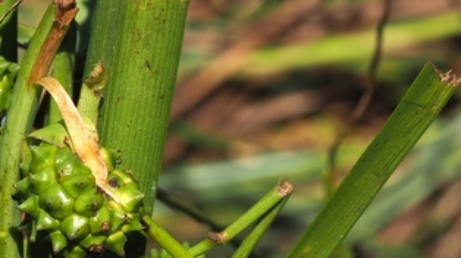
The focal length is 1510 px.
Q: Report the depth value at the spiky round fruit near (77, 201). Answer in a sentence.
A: Seen from the camera, the spiky round fruit near (77, 201) lies at a depth of 9.3 inches.
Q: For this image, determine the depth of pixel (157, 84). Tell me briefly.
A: The depth of pixel (157, 84) is 9.8 inches.
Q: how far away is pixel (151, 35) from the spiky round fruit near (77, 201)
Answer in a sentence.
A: The Euclidean distance from the spiky round fruit near (77, 201) to pixel (151, 35) measures 1.2 inches.
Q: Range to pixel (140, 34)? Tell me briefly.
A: From the lens, pixel (140, 34) is about 9.7 inches away.
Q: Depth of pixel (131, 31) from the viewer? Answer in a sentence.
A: The estimated depth of pixel (131, 31) from the camera is 9.7 inches.
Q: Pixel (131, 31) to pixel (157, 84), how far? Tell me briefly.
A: The distance from pixel (131, 31) to pixel (157, 84) is 0.4 inches.
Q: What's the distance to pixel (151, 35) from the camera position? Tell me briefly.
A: Pixel (151, 35) is at a depth of 9.7 inches.
